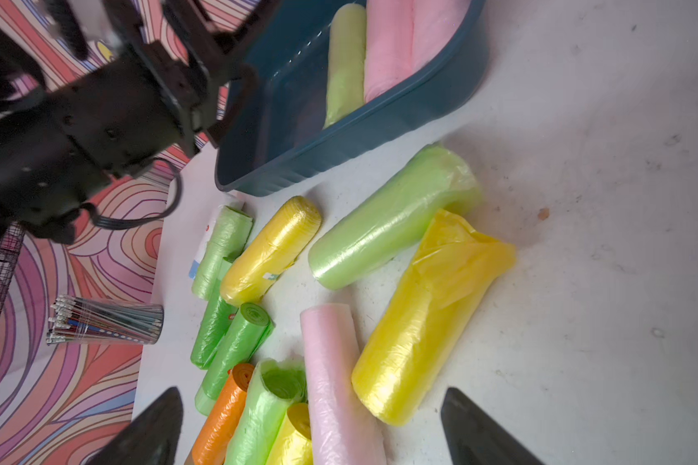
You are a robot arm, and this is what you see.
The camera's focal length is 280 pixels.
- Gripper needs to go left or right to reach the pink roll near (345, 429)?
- right
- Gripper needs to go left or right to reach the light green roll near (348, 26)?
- right
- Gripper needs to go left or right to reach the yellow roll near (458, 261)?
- right
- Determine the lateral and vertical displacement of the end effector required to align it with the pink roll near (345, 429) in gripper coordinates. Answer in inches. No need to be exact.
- right by 1 in and down by 5 in
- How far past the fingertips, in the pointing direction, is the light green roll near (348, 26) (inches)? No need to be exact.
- 12 in
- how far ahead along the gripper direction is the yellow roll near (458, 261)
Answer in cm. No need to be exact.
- 9 cm
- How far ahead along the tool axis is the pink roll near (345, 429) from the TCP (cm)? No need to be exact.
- 7 cm
